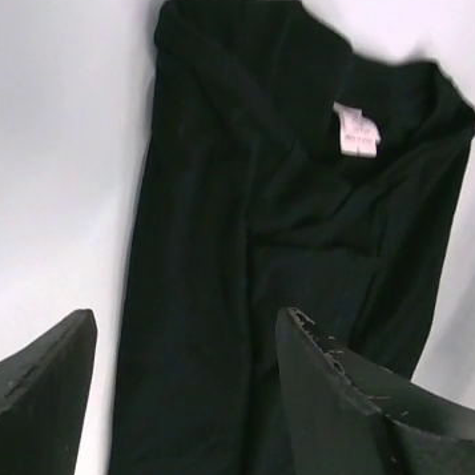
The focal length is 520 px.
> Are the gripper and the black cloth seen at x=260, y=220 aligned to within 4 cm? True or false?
False.
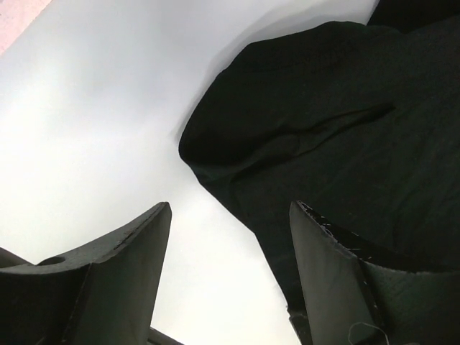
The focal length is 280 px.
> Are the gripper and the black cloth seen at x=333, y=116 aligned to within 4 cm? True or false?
False.
